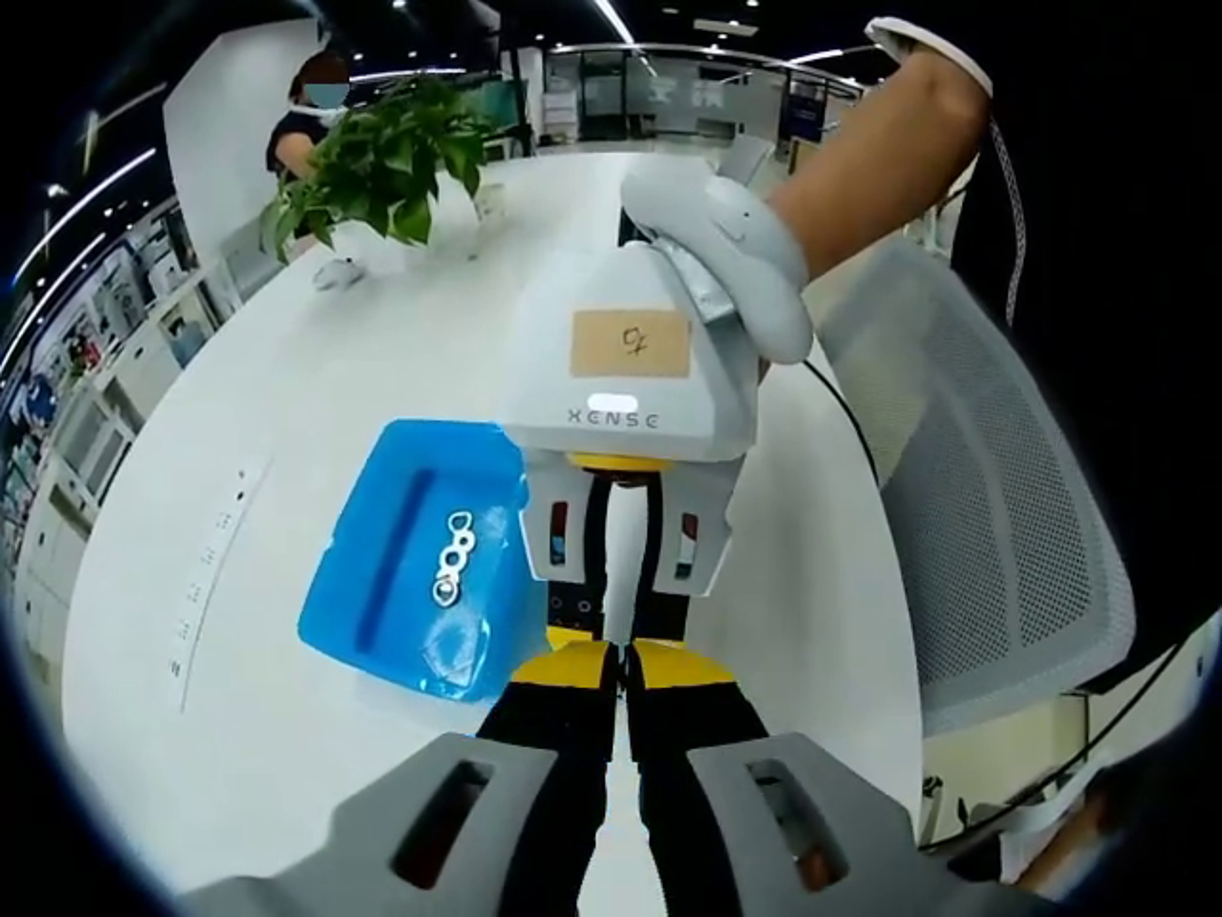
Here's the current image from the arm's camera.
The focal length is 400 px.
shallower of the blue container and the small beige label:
The small beige label.
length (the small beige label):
2.5cm.
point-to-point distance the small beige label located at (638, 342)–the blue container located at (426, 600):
22.4cm.
